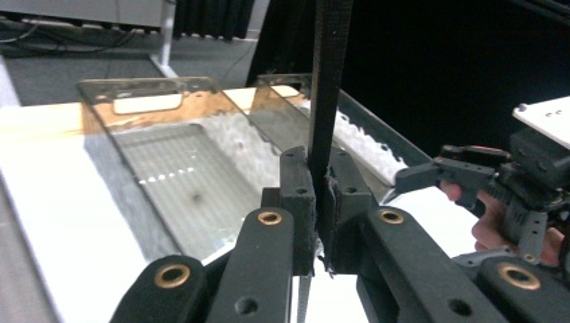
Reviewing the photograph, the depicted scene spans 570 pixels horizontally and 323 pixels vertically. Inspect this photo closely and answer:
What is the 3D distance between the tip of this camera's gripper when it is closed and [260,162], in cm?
24.2

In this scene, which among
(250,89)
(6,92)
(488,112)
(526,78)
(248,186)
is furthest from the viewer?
(6,92)

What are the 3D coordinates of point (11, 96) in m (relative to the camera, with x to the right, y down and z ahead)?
(-1.067, -0.256, 1.130)

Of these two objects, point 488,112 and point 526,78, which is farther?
point 488,112

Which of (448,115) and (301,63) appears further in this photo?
(301,63)

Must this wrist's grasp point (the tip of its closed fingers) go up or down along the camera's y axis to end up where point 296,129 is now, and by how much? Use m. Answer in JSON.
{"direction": "up", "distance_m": 0.053}

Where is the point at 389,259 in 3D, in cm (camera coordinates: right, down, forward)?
(2.2, 2.0, 6.0)

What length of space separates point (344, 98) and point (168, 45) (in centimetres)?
145.7

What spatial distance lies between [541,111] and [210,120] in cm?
35.3

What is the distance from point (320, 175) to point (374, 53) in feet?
3.922

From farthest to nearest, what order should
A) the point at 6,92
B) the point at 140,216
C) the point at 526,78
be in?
the point at 6,92, the point at 526,78, the point at 140,216

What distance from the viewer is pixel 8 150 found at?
11.48 inches

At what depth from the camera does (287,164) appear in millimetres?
94

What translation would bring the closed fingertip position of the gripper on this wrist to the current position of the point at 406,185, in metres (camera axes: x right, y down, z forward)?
(0.105, 0.014, 0.162)

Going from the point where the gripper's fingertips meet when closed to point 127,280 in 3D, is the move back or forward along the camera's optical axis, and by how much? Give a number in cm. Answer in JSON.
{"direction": "forward", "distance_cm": 12.6}

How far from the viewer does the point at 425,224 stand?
440 mm

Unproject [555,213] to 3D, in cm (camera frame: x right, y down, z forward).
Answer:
(20.0, 3.8, 21.5)

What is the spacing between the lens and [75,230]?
0.837 ft

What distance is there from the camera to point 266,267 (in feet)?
0.182

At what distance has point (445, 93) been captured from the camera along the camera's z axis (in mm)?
971

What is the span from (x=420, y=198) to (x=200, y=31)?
221.2 cm

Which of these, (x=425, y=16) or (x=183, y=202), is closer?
(x=183, y=202)

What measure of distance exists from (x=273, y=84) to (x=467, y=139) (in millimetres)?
770

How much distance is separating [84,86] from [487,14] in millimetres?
1040

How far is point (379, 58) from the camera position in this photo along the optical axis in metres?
1.137

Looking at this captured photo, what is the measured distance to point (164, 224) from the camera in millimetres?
202

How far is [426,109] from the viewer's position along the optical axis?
1.027m
